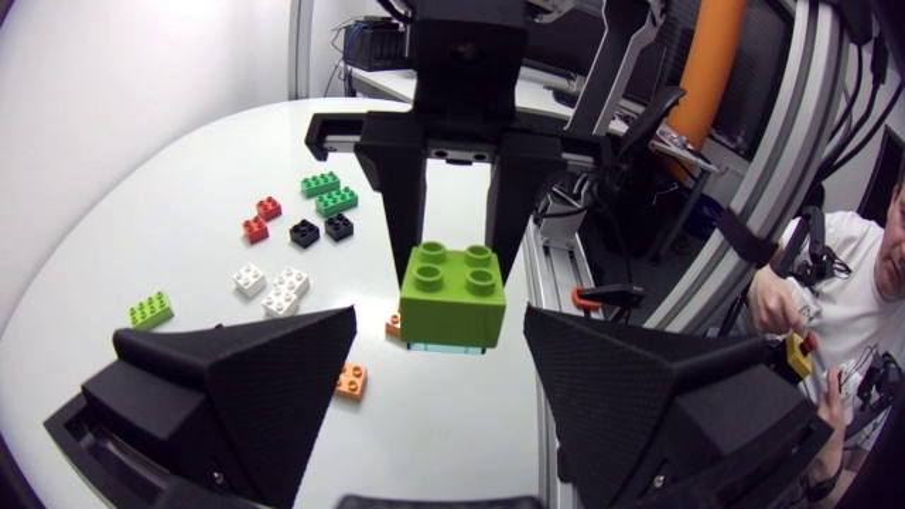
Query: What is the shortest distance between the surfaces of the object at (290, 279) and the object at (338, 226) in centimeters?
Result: 8.4 cm
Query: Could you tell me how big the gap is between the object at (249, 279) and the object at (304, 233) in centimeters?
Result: 7.4 cm
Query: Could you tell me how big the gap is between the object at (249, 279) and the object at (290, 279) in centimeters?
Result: 2.0 cm
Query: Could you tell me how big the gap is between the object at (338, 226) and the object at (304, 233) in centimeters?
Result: 1.2 cm
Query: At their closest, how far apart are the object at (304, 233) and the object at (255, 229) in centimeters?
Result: 3.7 cm
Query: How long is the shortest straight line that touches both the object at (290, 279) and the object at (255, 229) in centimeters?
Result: 9.3 cm
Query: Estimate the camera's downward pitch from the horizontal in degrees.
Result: 42°
